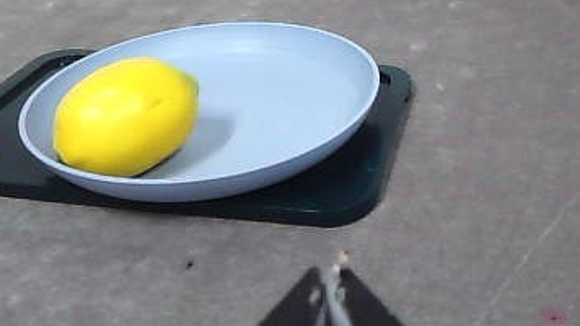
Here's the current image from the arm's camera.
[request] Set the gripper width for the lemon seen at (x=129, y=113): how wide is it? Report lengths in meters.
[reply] Something like 0.067 m.
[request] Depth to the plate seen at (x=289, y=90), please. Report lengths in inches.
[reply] I'd say 17.7 in.
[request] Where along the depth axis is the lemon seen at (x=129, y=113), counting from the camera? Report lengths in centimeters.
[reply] It's 35.2 cm away.
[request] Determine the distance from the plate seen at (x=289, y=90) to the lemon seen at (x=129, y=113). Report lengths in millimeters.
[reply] roughly 123 mm
